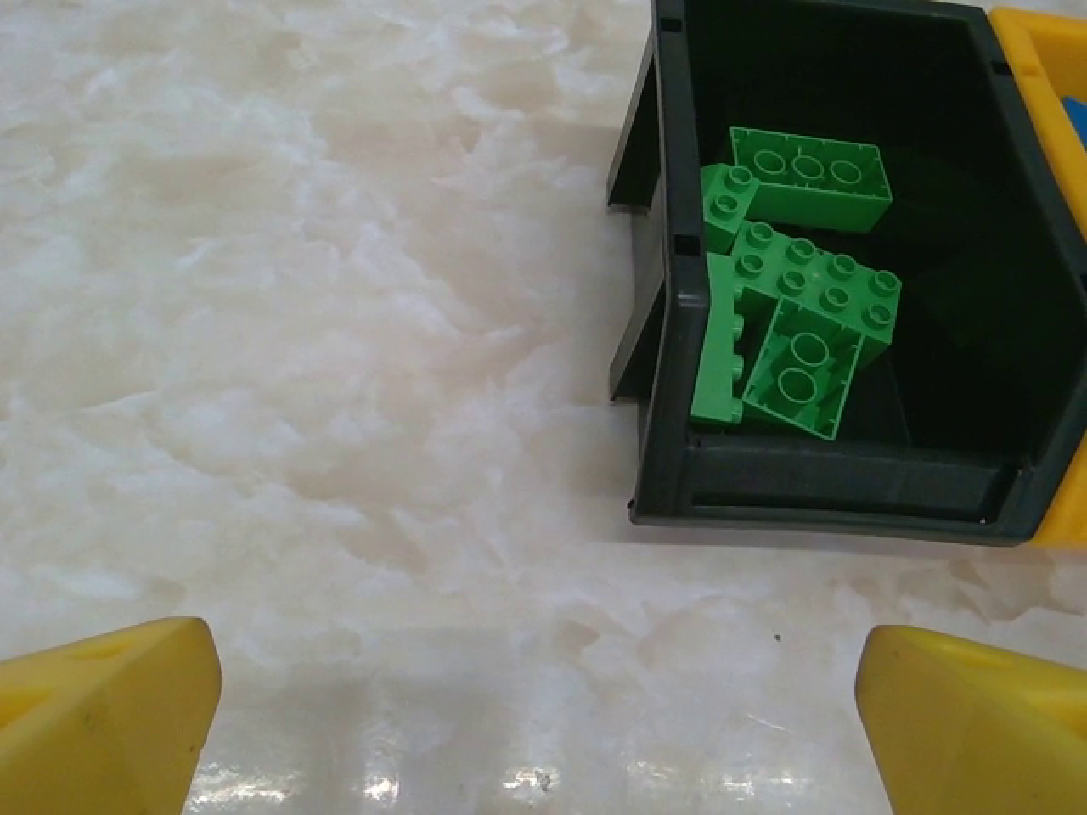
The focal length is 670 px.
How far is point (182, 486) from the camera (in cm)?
20.7
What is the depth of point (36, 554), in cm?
19.4
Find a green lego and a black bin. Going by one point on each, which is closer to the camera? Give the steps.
Green lego: pixel (817, 182), depth: about 26.5 cm
Black bin: pixel (960, 433), depth: about 21.4 cm
Compare the depths: 21.4 < 26.5
Answer: black bin
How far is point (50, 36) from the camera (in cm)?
28.9
